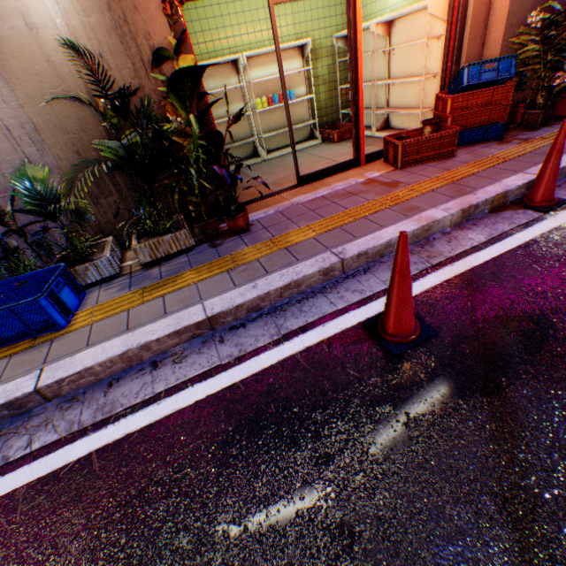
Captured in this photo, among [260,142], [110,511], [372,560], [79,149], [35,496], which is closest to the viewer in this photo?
[372,560]

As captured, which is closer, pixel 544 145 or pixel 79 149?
pixel 79 149

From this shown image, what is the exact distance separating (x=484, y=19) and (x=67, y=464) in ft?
24.5

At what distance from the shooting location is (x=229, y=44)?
5777 mm

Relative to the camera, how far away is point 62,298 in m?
2.77

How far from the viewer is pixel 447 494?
4.49ft

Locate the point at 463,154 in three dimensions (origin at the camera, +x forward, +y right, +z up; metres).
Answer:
(4.44, 2.84, 2.02)

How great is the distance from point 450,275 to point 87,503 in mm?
3147

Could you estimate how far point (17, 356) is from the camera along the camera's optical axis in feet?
8.34

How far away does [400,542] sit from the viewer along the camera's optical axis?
1.27 meters

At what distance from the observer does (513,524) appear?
4.08 feet

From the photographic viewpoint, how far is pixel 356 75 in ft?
13.8

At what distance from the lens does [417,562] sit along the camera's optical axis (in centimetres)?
121

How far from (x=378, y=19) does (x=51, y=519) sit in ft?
25.5

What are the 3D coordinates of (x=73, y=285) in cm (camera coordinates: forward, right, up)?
(304, -225, -2)

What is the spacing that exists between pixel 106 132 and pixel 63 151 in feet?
1.72

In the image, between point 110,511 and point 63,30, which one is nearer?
point 110,511

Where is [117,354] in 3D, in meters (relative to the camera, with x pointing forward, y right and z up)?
(2.31, -1.36, -0.58)

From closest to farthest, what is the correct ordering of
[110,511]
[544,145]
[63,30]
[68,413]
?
[110,511]
[68,413]
[63,30]
[544,145]

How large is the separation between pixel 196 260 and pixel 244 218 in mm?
797

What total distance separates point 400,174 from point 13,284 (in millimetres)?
5072

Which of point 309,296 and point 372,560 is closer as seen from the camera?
point 372,560

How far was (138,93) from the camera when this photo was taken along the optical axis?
324 centimetres
